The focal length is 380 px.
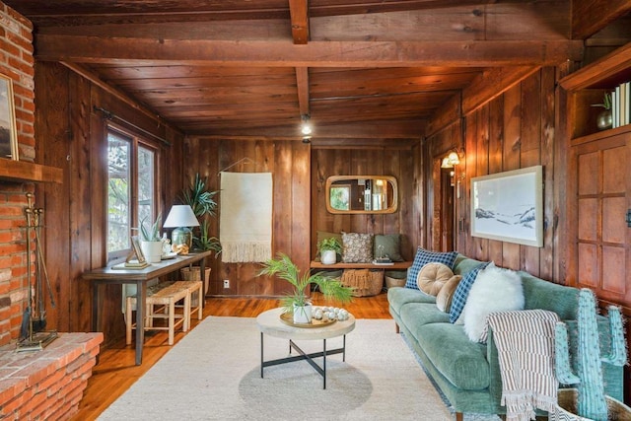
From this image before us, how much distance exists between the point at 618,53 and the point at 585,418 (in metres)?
1.87

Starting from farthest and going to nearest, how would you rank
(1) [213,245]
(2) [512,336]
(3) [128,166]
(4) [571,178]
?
(1) [213,245] → (3) [128,166] → (4) [571,178] → (2) [512,336]

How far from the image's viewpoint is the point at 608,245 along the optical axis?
2.19 meters

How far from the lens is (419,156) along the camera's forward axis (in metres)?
5.69

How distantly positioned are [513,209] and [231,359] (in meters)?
2.66

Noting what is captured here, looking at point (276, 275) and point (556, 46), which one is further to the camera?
point (276, 275)

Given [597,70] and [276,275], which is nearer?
[597,70]

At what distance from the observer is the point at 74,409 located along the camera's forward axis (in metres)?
2.37

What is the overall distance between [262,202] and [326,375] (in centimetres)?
307

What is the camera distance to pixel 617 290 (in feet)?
6.94

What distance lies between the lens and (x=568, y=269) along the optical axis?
97.8 inches

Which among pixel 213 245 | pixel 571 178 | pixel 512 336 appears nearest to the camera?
pixel 512 336

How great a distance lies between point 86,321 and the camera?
316 centimetres

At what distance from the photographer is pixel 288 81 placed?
3627 mm

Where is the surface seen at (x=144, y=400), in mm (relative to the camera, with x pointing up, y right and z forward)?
(-1280, -1151, 2525)

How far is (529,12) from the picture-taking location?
2627 millimetres

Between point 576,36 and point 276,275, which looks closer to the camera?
point 576,36

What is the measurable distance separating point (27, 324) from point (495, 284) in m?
2.94

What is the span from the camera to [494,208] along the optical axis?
3.33 meters

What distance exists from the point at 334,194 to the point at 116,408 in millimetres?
4322

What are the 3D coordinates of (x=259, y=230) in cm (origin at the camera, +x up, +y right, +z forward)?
(-29, -81, 549)

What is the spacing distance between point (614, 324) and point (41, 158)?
363cm

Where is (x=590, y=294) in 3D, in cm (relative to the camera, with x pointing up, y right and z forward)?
(-40, 133, 181)
